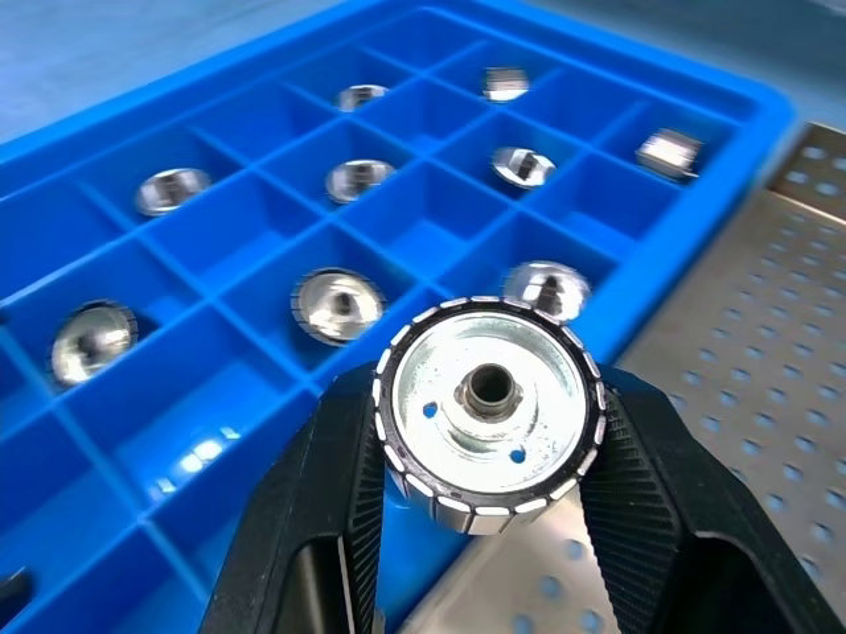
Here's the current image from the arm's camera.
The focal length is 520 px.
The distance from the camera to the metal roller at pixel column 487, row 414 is 8 cm.
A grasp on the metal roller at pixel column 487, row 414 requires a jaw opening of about 4 cm.
